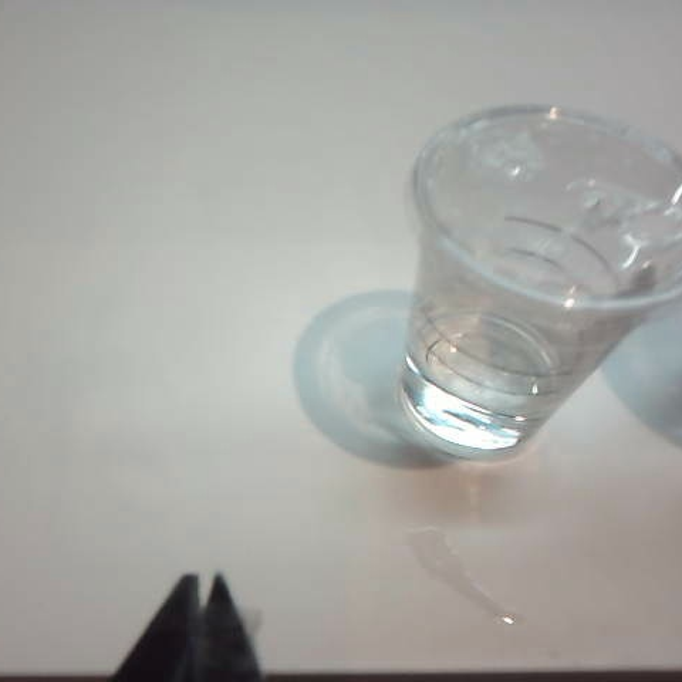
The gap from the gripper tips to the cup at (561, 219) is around 6.5 in.
